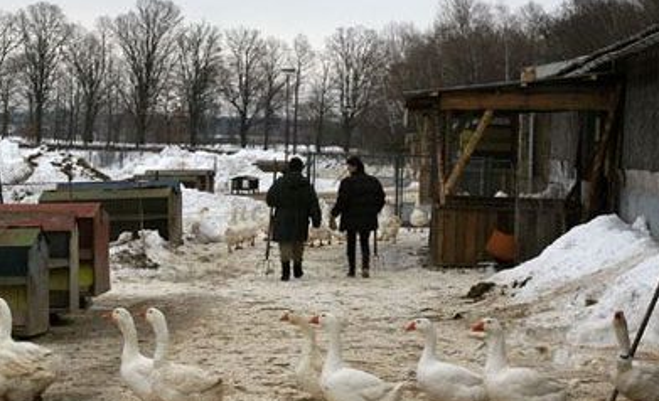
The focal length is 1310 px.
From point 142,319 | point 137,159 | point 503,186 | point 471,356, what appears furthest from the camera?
point 137,159

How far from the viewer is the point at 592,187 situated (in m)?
22.3

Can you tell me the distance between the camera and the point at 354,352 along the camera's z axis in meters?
13.6

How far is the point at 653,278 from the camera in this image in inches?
548

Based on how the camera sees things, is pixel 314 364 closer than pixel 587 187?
Yes

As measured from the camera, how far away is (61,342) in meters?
14.2

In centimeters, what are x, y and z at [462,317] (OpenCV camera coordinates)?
(165, 145, 1624)

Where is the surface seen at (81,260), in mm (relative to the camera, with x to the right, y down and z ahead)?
(-3036, 733, 16045)

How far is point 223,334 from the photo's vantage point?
1491 cm

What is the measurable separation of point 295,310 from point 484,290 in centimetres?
291

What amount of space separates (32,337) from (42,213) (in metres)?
2.12

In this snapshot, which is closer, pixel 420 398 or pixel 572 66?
pixel 420 398

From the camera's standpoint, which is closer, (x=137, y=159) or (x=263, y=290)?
(x=263, y=290)

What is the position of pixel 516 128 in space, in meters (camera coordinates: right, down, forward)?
(5.09, -1.95, 35.75)

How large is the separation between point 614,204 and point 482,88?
2.93 metres

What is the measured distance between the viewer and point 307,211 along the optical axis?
70.0 feet

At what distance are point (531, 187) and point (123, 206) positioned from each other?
37.0 feet

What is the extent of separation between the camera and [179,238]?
2773 centimetres

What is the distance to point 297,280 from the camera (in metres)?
21.3

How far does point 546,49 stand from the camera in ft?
263

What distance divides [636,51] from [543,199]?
374cm

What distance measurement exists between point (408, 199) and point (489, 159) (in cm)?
2001

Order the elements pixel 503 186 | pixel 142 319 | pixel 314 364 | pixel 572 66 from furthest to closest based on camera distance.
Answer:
1. pixel 503 186
2. pixel 572 66
3. pixel 142 319
4. pixel 314 364
